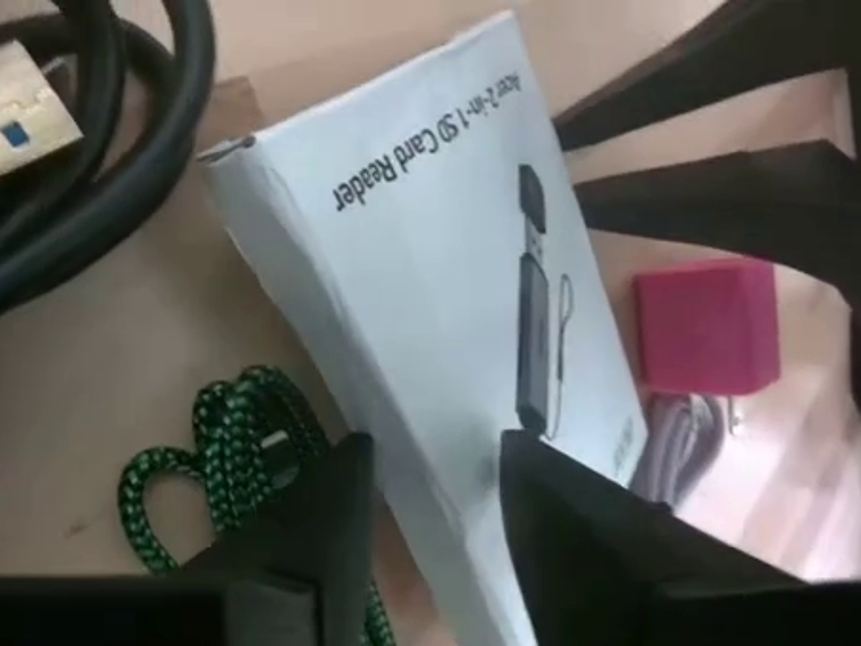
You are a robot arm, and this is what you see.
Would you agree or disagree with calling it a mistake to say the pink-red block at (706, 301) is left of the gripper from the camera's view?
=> agree
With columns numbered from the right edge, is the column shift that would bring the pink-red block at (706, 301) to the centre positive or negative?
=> positive
